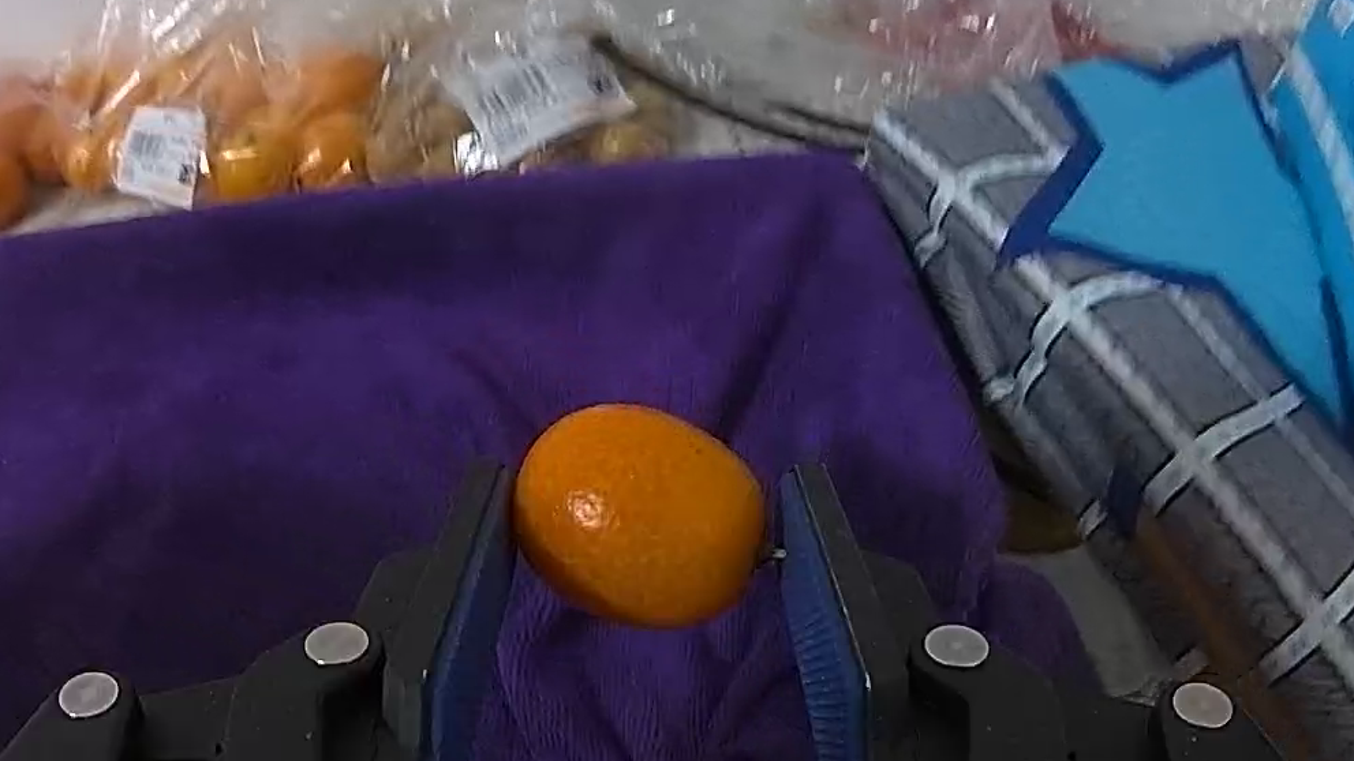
Hey, how wide's the large orange located at (634, 510)? Report lengths in inches.
Answer:
1.3 inches
Checking: how far is the towel located at (164, 437) from my camera right now? Report lengths in inches.
Answer:
8.4 inches
